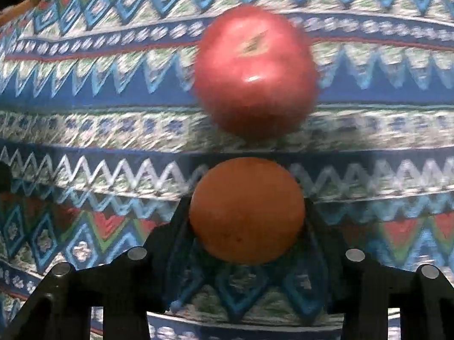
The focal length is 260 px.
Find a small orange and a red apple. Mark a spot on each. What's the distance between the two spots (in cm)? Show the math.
Small orange: pixel (247, 212), depth ≈ 8.6 cm
Red apple: pixel (255, 66), depth ≈ 10.8 cm
Gap across the image ≈ 5.5 cm
Depth gap = 10.8 - 8.6 = 2.2 cm
Total distance = √(gap across the image² + depth gap²) = √(5.5² + 2.2²) = 5.9 cm
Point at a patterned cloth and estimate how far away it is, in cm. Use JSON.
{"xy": [437, 147], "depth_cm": 13.8}
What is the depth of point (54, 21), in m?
0.197
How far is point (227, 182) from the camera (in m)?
0.092
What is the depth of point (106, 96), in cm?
17.4
